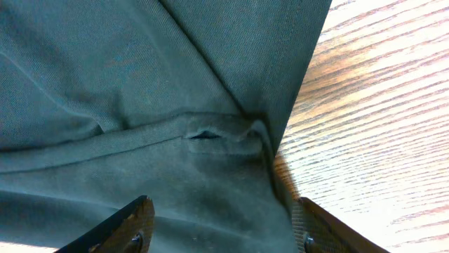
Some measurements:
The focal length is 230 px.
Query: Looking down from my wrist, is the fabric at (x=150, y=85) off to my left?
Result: yes
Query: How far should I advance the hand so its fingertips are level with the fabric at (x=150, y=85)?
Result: 3.1 in
